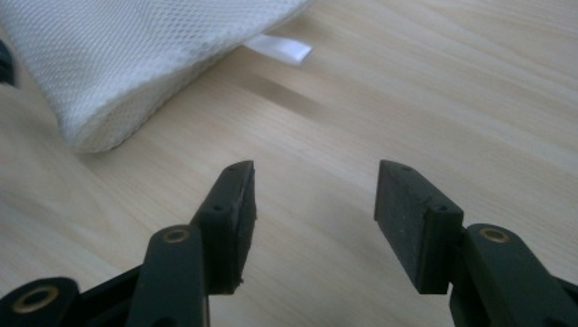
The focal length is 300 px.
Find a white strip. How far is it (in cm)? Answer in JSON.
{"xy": [284, 49], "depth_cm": 16.3}
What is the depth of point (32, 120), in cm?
17.4
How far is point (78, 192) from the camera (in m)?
0.155
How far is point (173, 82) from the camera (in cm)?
16.9
